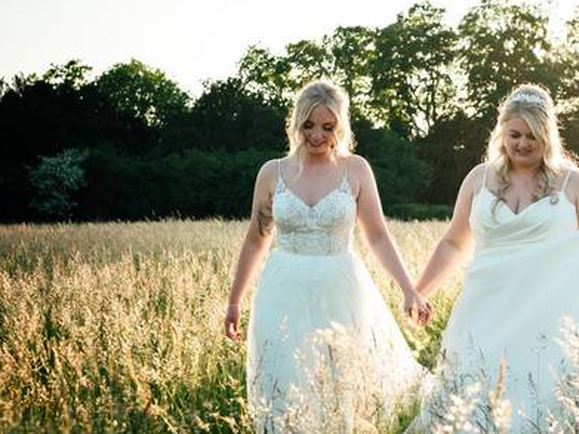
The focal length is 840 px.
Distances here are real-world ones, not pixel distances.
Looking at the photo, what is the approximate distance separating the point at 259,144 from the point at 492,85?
14.5m

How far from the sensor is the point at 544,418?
380cm

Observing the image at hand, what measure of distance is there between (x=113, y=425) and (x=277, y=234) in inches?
96.6

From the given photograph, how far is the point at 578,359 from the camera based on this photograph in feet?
9.09

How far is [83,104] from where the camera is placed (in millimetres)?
46992

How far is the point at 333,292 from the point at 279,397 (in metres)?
0.97

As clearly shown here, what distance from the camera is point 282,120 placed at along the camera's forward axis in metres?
52.8

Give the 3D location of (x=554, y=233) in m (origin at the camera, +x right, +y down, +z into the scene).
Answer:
(1.47, 0.09, 4.53)

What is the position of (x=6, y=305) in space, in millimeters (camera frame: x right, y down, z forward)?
(-2449, 792, 8108)

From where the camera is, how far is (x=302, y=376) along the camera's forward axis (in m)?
4.41

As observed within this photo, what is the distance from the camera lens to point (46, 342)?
7.20 metres

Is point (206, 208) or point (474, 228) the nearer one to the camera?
point (474, 228)

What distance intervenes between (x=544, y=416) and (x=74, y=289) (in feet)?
19.7

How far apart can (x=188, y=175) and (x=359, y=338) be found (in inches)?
1461

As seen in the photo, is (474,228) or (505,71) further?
(505,71)

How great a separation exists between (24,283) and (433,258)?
18.2 feet

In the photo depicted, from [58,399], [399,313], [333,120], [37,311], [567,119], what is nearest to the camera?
[58,399]

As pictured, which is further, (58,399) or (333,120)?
(333,120)

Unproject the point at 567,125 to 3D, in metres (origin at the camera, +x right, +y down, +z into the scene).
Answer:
(16.65, -5.57, 48.77)

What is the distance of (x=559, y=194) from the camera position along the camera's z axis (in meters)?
4.58

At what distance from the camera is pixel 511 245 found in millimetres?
4630

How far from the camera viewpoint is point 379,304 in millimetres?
5105

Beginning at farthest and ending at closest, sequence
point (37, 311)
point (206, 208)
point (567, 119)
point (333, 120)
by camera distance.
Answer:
point (567, 119)
point (206, 208)
point (37, 311)
point (333, 120)
